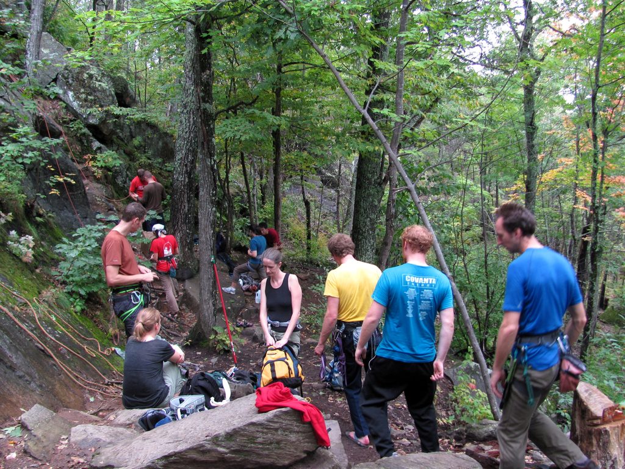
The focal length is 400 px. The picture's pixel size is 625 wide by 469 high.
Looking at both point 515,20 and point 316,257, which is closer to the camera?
point 515,20

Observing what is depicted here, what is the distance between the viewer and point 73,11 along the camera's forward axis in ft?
44.3

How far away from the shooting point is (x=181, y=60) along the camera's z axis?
340 inches

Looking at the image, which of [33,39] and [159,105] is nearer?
[33,39]

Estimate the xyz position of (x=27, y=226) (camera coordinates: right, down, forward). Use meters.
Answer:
(-4.51, -0.12, 6.29)

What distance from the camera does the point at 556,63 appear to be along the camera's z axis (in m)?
9.15

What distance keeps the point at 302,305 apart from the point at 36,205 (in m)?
6.15

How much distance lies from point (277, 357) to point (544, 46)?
10.6 meters

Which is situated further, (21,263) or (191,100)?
(191,100)

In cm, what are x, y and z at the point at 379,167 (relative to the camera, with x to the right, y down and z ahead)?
(159, -160, 942)

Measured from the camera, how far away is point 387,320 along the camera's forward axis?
125 inches

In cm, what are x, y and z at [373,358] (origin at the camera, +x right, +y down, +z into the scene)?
(52, 107, 342)

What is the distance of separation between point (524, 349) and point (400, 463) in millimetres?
1227

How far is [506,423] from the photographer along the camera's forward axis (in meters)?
2.77

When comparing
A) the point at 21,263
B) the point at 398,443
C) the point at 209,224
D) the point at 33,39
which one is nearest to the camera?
the point at 398,443

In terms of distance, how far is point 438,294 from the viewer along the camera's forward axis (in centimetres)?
307

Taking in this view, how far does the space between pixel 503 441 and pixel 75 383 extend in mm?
4476

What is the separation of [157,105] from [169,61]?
222cm

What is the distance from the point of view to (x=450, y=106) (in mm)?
9727

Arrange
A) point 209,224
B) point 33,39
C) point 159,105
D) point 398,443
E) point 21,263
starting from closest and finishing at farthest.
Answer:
point 398,443 → point 21,263 → point 209,224 → point 33,39 → point 159,105

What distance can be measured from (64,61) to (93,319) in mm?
8327

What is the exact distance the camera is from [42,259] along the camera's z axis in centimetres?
618

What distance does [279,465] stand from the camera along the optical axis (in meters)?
3.05
